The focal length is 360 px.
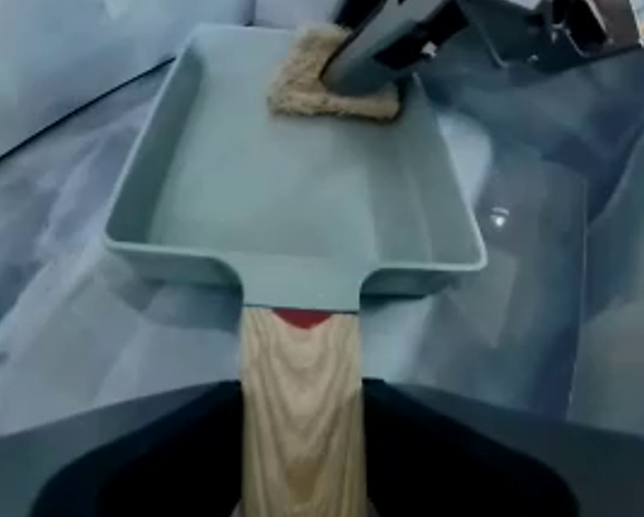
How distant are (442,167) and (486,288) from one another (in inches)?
2.75

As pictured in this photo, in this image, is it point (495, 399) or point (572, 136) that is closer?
point (495, 399)

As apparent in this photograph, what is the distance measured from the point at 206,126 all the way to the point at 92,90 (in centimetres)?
8.8

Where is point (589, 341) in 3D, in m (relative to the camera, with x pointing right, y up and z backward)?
(0.142, -0.047, -0.173)

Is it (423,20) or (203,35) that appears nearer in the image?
(423,20)

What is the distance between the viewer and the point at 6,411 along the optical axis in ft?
0.375

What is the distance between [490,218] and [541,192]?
0.211ft

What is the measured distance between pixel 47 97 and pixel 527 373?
0.313 m

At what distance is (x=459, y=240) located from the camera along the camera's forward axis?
17.3 centimetres

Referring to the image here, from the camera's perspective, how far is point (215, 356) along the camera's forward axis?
0.487 feet

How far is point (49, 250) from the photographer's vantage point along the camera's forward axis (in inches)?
6.13

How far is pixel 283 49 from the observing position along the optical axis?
243mm

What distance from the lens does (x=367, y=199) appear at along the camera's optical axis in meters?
0.211

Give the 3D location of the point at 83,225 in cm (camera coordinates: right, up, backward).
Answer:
(-12.5, 1.4, -16.7)

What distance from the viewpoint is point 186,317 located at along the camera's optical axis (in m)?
0.154

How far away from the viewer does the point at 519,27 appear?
121 mm

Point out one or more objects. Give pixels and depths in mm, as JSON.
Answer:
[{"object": "pale green rectangular pan", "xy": [290, 170], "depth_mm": 211}]
